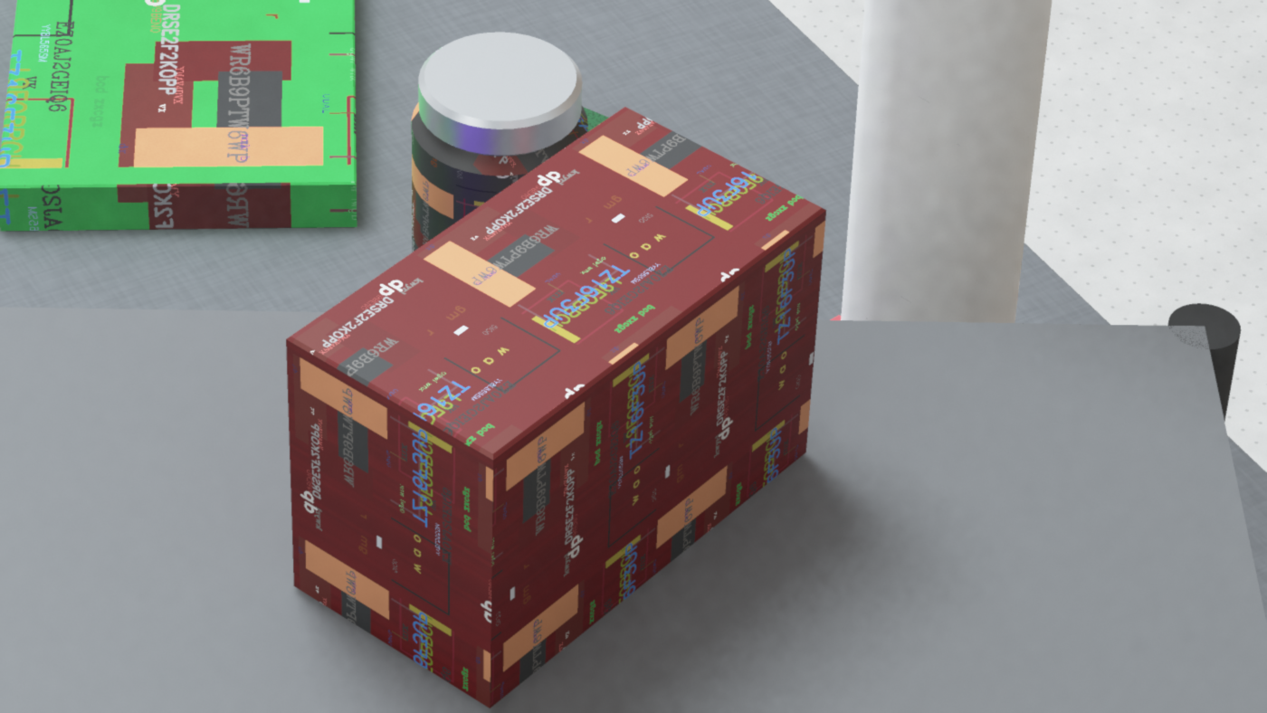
Prompt: Please compute the straight-line distance between the spot at [729, 153] and the box near [552, 401]. (Unit: meters) Number only.
Response: 0.67

Prompt: Please compute the straight-line distance between the spot at [191, 346] and the spot at [263, 47]. (Unit: meters) Number only.
Response: 0.55

Prompt: Please compute the straight-line distance between the spot at [821, 307] and the spot at [118, 156]. (Unit: meters) Number only.
Response: 0.28

Prompt: Please compute the straight-line distance between the spot at [193, 701] and the spot at [205, 168]. (Unit: meters) Number only.
Response: 0.60

Prompt: What distance separates the box near [552, 401] from the camera? (Unit: meters) Number only.
Response: 0.84

